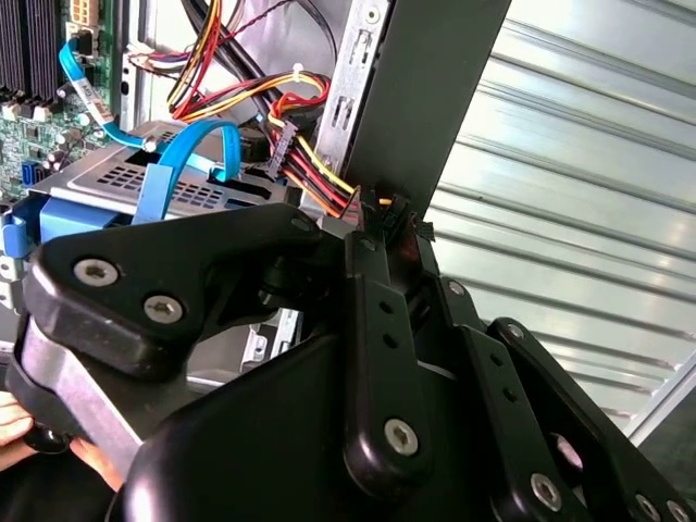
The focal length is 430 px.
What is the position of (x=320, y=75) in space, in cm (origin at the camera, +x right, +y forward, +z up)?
(-1.5, 23.9, 10.2)

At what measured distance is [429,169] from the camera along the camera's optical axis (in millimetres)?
164

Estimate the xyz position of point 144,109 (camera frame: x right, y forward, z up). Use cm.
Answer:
(-14.7, 31.0, 10.9)

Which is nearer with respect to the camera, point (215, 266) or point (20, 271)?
point (215, 266)

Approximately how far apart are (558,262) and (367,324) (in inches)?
14.31

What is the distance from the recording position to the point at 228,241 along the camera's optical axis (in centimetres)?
9.3

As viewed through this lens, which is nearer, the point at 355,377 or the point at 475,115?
the point at 355,377

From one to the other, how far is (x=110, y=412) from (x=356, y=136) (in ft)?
0.409

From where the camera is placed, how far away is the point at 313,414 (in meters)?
0.069

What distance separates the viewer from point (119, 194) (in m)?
0.204

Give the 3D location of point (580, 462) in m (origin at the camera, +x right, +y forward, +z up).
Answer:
(0.050, 0.092, -0.044)

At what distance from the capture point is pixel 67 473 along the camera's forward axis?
581 millimetres

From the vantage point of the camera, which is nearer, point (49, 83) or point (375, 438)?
point (375, 438)

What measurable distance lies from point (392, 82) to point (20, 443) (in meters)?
0.504

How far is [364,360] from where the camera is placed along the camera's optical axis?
0.076 metres

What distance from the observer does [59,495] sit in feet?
1.870

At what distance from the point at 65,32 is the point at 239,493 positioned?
0.330 m

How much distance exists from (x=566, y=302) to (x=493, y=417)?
386 millimetres

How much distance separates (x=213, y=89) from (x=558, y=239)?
1.019 feet

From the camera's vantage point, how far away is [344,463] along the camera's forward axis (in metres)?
0.064

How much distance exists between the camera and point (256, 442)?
0.061 meters

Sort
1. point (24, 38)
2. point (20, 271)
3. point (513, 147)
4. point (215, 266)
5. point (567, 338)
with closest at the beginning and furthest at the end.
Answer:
point (215, 266)
point (20, 271)
point (24, 38)
point (513, 147)
point (567, 338)

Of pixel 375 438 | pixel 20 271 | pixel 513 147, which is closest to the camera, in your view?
pixel 375 438
